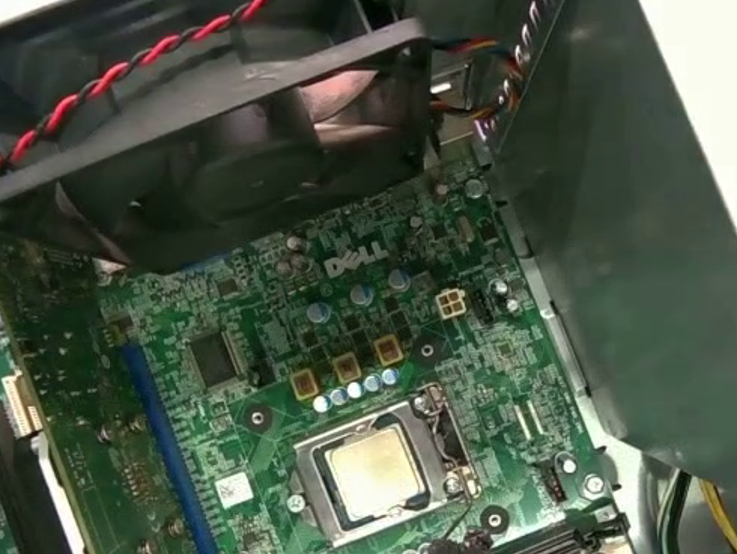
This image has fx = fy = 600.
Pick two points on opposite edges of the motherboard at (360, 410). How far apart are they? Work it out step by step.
Real span ≈ 18.7 cm
Edge pixels: (41, 468), (562, 375)
Span in pixels = √((562 − 41)² + (468 − 375)²) = 529 px
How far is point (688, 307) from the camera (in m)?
0.140
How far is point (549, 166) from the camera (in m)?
0.194
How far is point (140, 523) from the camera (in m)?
0.199
